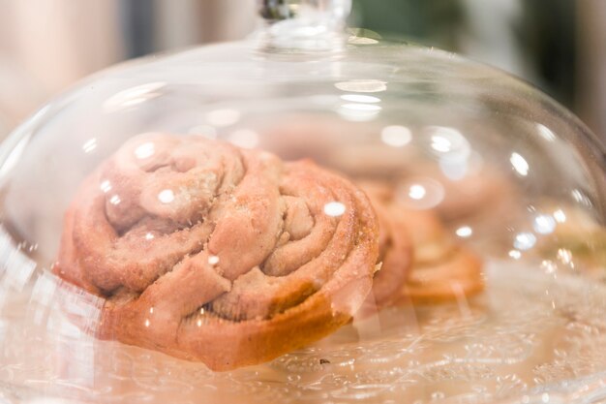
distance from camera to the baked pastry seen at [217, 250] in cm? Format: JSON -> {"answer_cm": 41.0}
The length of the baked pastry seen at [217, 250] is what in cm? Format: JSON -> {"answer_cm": 11.0}
